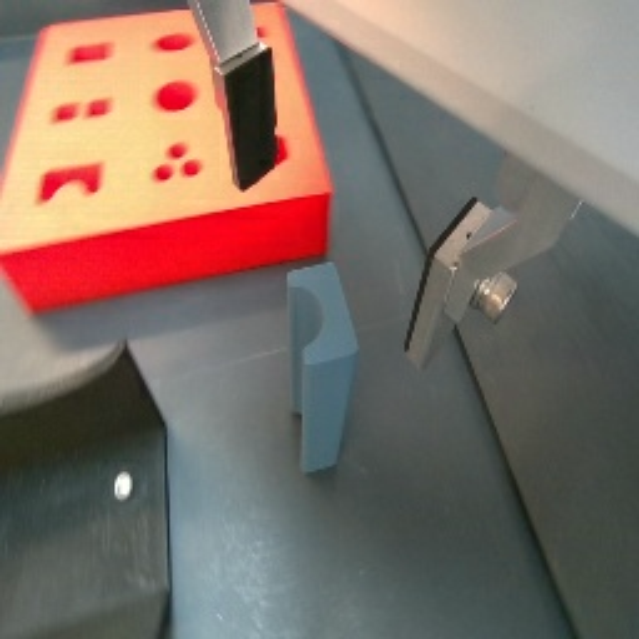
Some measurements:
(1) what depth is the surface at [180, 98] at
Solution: Approx. 34.3 cm
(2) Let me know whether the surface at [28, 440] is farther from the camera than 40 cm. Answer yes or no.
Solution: No
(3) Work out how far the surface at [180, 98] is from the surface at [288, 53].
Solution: Approx. 10.3 cm
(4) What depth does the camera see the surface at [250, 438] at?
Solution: Approx. 24.9 cm
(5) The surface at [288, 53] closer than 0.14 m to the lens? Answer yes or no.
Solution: No
